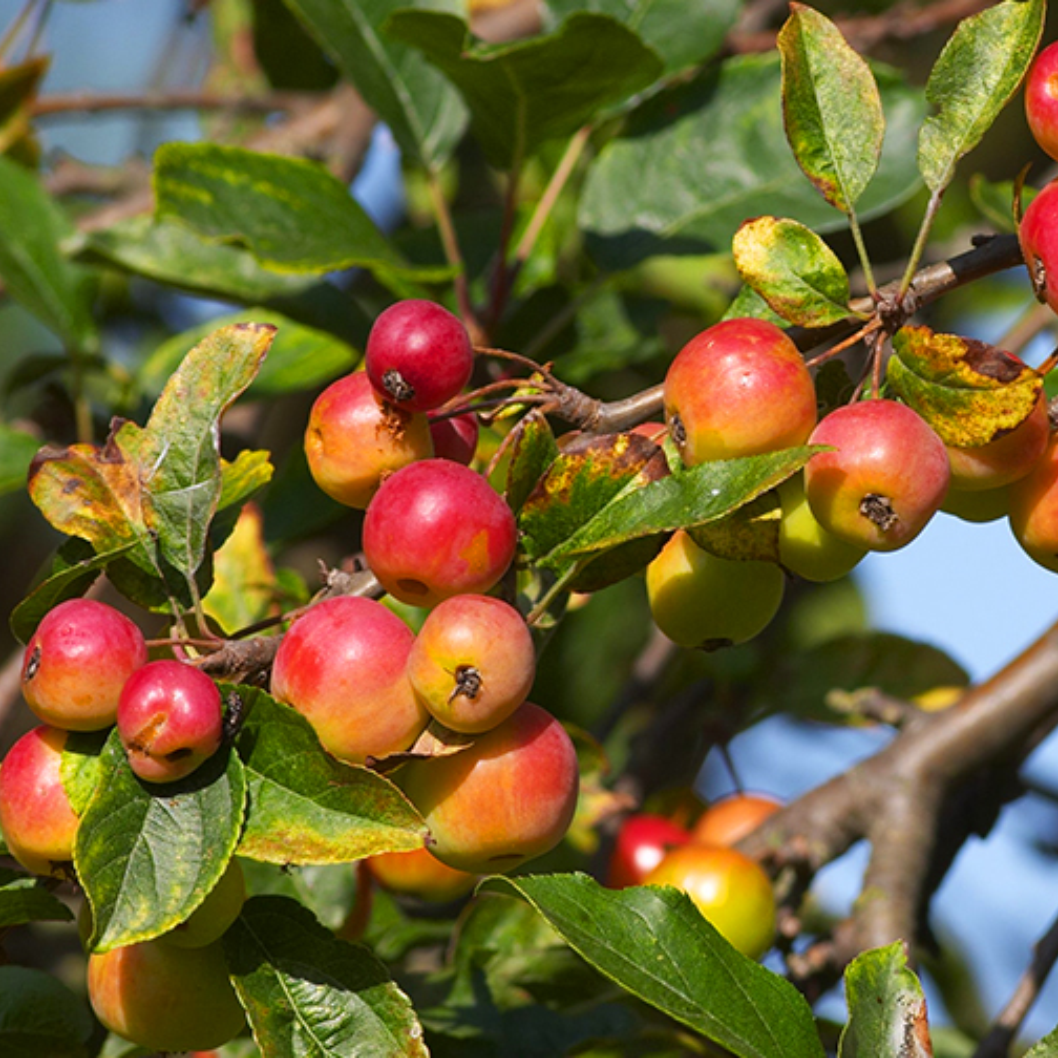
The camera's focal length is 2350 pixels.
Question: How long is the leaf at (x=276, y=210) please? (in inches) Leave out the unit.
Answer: 2.9

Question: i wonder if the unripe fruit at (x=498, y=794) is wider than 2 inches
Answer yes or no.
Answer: no

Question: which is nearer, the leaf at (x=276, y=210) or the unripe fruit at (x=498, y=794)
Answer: unripe fruit

